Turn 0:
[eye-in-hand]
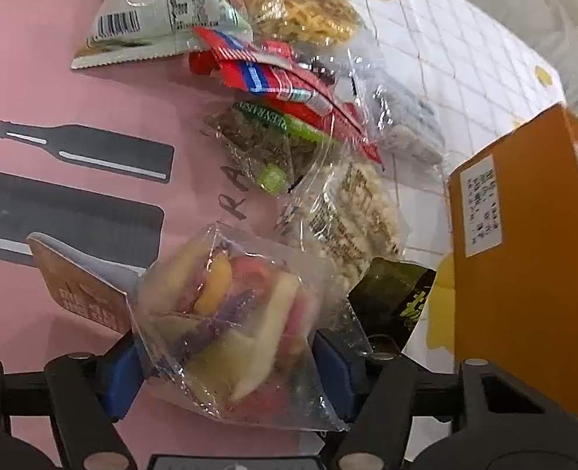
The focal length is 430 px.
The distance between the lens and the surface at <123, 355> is 10 centimetres.
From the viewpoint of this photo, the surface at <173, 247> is 21 centimetres away.
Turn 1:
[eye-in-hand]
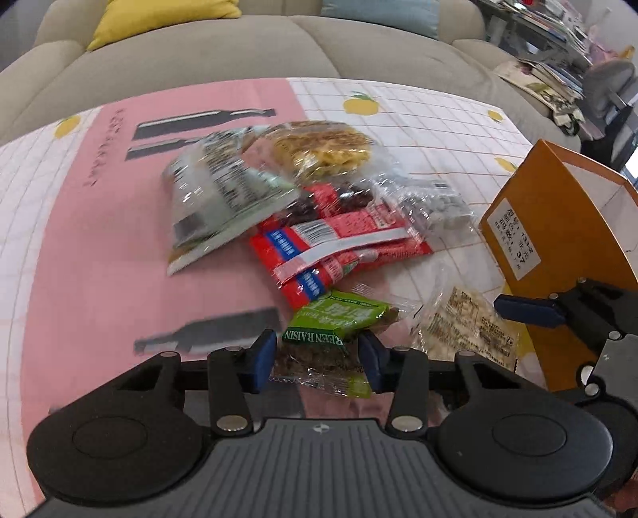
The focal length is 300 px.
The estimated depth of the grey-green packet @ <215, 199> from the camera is 18 centimetres.
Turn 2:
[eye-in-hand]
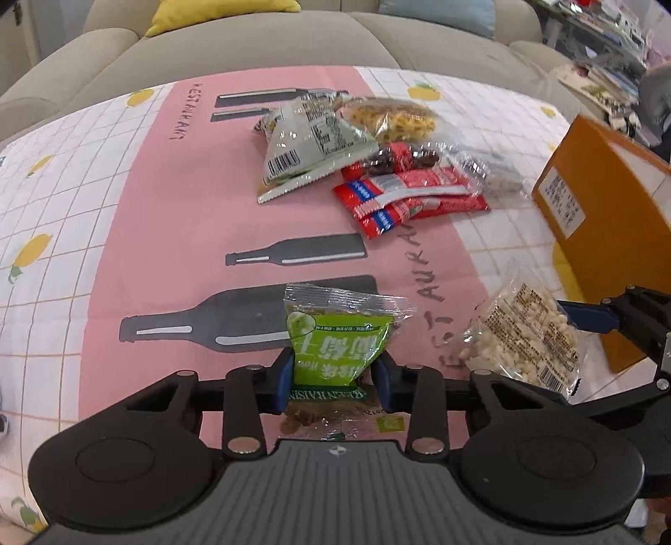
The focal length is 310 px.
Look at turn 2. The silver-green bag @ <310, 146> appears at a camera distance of 22 centimetres.
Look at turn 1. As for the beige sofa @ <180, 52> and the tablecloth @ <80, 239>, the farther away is the beige sofa.
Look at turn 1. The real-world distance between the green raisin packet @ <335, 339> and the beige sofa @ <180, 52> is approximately 61 centimetres.
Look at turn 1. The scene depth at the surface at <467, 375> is 8 centimetres.
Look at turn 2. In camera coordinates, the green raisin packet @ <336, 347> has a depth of 13 centimetres.
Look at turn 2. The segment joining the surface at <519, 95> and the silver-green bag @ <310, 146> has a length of 57 centimetres.
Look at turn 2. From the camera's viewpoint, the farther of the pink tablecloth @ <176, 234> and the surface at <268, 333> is the pink tablecloth @ <176, 234>.
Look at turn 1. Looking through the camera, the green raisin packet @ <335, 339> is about 14 centimetres away.
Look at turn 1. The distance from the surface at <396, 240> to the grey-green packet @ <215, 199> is 14 centimetres.
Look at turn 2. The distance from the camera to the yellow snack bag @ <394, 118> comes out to 26 centimetres.
